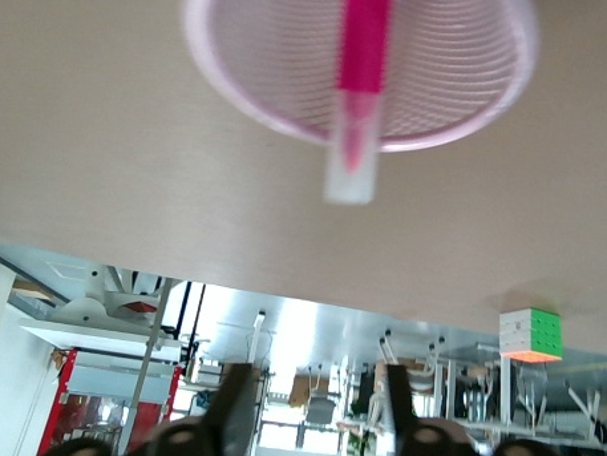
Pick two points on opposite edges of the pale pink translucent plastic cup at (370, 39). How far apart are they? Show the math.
Real size: about 8.8 cm
Endpoints: (186, 39), (537, 39)
Apparent size = 537 - 186 = 351 px
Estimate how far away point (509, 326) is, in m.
0.759
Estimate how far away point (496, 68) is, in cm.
15.9
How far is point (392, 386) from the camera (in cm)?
14.5
